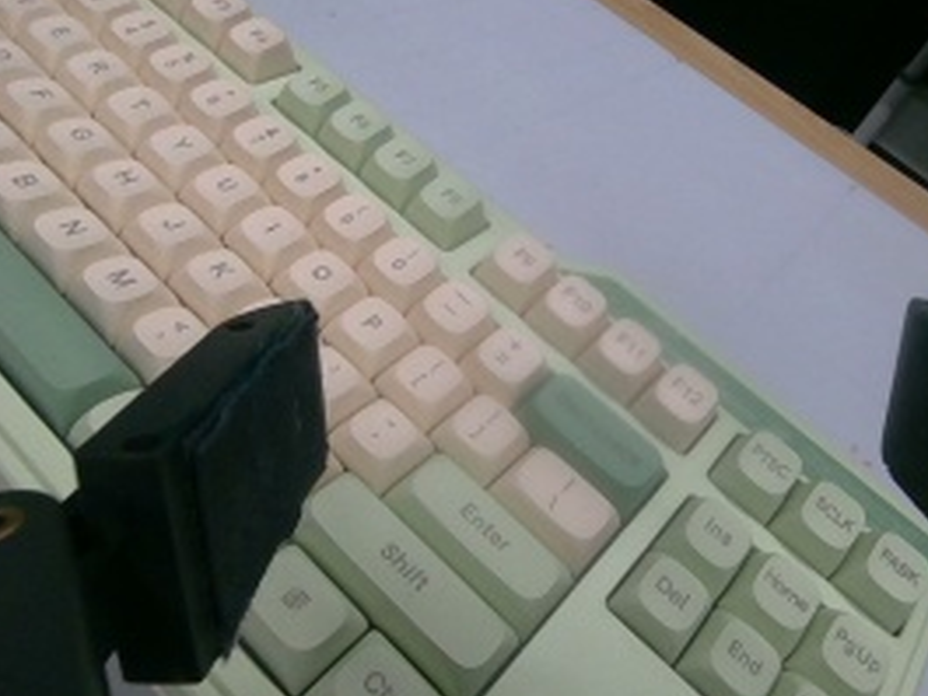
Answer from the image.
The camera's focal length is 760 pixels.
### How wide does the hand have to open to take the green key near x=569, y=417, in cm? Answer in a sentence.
To fit around the green key near x=569, y=417, the fingers should spread 1.6 centimeters.

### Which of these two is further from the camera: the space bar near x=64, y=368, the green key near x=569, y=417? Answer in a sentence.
Comparing how far the space bar near x=64, y=368 and the green key near x=569, y=417 are from the camera, the farther is the green key.

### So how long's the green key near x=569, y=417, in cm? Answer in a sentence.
Lengthwise, the green key near x=569, y=417 comes in at around 3.5 centimeters.

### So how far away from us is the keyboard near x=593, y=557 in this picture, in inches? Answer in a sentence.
From where the picture was taken, the keyboard near x=593, y=557 is about 6.7 inches away.

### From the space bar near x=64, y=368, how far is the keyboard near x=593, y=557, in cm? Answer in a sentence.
Going straight from the space bar near x=64, y=368 to the keyboard near x=593, y=557 covers 11.8 centimeters.

